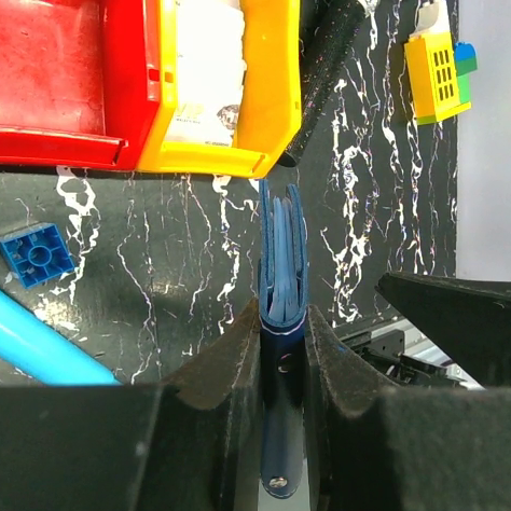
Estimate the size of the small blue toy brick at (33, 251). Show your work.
Actual span ≈ 3.5 cm
Edge pixels: (25, 229), (45, 280)
Apparent span = sqrt((45 - 25)^2 + (280 - 229)^2) = 55 px
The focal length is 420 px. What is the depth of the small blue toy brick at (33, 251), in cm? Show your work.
Depth = focal length * actual span / apparent span = 420 * 3.5 / 55 = 26.7 cm
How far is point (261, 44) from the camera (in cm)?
35.8
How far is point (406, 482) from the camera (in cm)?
3.2
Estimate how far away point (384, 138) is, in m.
0.544
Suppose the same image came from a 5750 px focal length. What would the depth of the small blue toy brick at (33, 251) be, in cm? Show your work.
Depth = focal length * actual span / apparent span = 5750 * 3.5 / 55 = 365.9 cm
